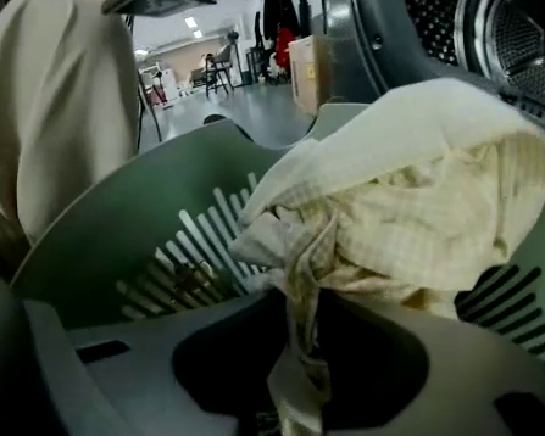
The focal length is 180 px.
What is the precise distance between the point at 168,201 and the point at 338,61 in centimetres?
31.7

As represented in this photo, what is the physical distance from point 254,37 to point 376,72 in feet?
13.047

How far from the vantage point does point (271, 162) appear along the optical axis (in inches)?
7.83

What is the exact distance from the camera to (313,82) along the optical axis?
0.861m

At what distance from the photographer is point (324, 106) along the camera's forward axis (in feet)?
0.513

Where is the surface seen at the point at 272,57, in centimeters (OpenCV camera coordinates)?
(-8.1, -244.1, 223.2)

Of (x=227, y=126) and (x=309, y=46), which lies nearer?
(x=227, y=126)

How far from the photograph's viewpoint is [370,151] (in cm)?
8.8

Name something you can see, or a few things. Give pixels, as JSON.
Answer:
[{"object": "cream cloth", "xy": [400, 196]}]

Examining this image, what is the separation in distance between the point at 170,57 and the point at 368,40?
5.994m

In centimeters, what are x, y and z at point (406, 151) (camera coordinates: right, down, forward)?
(7.3, -3.6, 8.1)

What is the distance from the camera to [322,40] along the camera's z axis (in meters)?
0.673

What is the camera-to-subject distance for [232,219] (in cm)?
21.4

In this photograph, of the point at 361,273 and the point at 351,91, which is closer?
the point at 361,273

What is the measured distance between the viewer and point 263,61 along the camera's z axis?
8.376 ft

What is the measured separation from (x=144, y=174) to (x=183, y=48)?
5.964m

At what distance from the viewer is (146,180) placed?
0.138 meters

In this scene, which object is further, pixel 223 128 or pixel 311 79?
pixel 311 79
